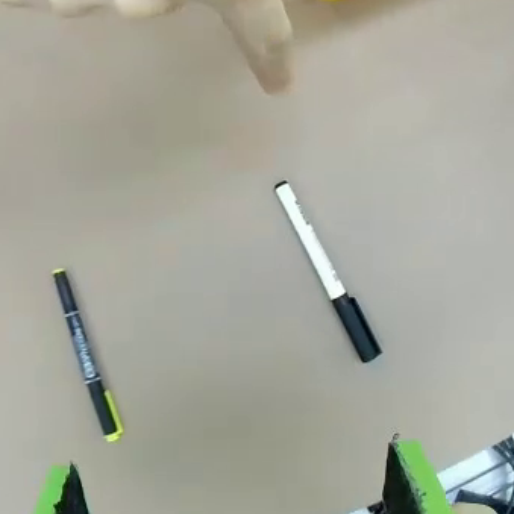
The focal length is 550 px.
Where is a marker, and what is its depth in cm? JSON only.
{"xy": [346, 307], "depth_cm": 36.7}
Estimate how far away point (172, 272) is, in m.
0.391
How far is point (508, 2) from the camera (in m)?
0.340
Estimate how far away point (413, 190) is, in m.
0.363
